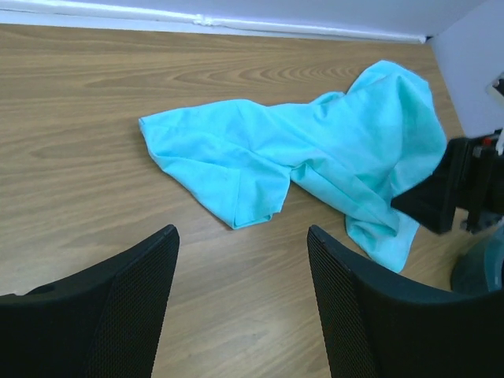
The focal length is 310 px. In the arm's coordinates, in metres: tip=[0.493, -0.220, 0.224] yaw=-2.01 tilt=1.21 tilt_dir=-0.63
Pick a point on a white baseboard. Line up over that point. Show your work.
White baseboard: pixel (116, 16)
Going straight down, the gripper lands at: (164, 260)
Gap right in the picture ≈ -0.082 m
Gap up in the picture ≈ 0.282 m
Picture right, in the arm's axes = (cos(yaw), sin(yaw)) = (cos(-2.01), sin(-2.01)) = (-0.425, -0.905)
Picture up, in the arm's axes = (-sin(yaw), cos(yaw)) = (0.905, -0.425)
Move = gap right × picture right + gap up × picture up = -0.082 × (-0.425, -0.905) + 0.282 × (0.905, -0.425) = (0.290, -0.046) m
New position = tip + move = (0.493, -0.220) + (0.290, -0.046) = (0.783, -0.266) m
Length of the move = √(0.290² + (-0.046)²) = 0.294 m
Already lined up (within 0.02 m)? 0.294 ≥ 0.02, so no
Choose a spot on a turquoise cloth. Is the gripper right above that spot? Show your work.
Turquoise cloth: pixel (357, 147)
Going straight down, the gripper lands at: (164, 260)
Gap right in the picture ≈ 0.247 m
Gap up in the picture ≈ 0.161 m
Picture right, in the arm's axes = (cos(yaw), sin(yaw)) = (cos(-2.01), sin(-2.01)) = (-0.425, -0.905)
Picture up, in the arm's axes = (-sin(yaw), cos(yaw)) = (0.905, -0.425)
Move = gap right × picture right + gap up × picture up = 0.247 × (-0.425, -0.905) + 0.161 × (0.905, -0.425) = (0.041, -0.292) m
New position = tip + move = (0.493, -0.220) + (0.041, -0.292) = (0.534, -0.512) m
Length of the move = √(0.041² + (-0.292)²) = 0.295 m
Lined up (within 0.02 m)? 0.295 ≥ 0.02, so no
